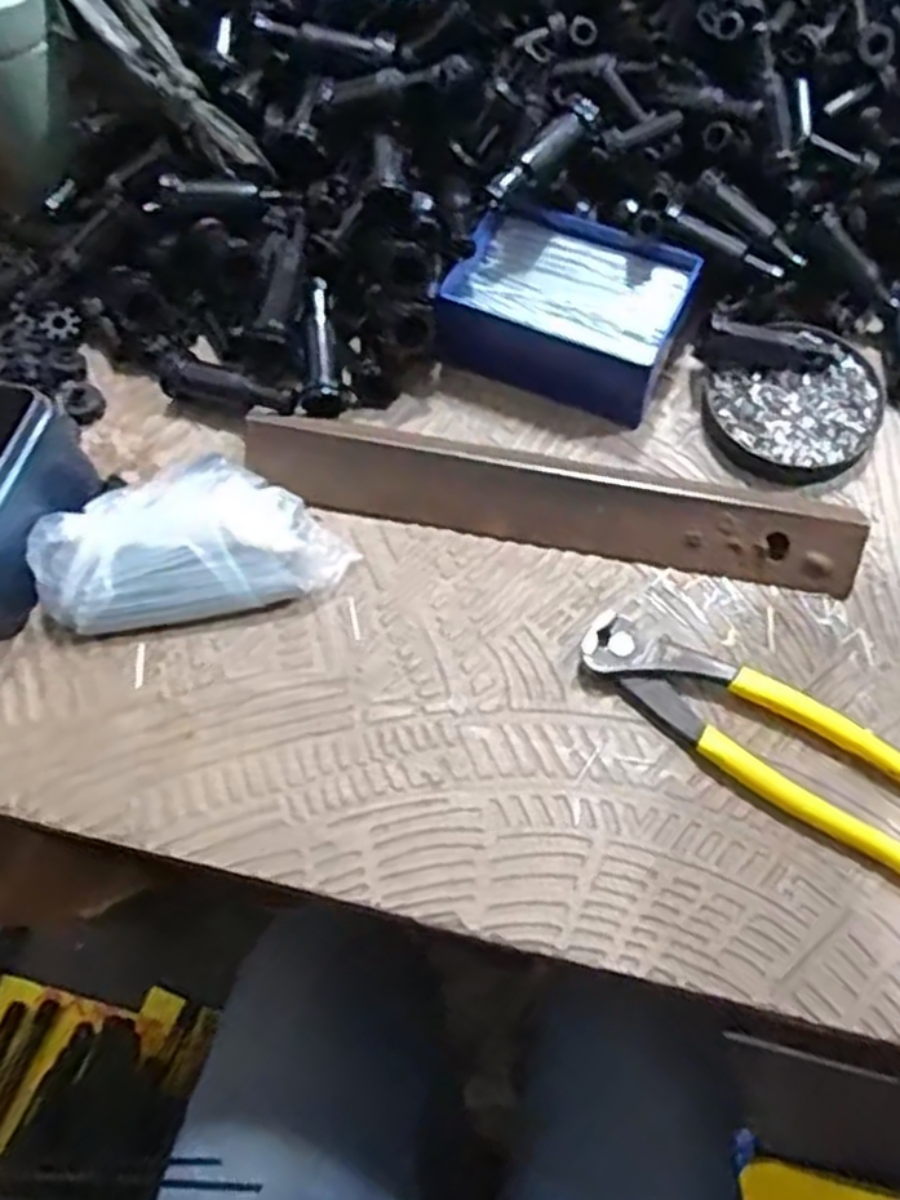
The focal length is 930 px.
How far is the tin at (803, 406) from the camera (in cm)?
46.5
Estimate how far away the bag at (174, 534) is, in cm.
41.9
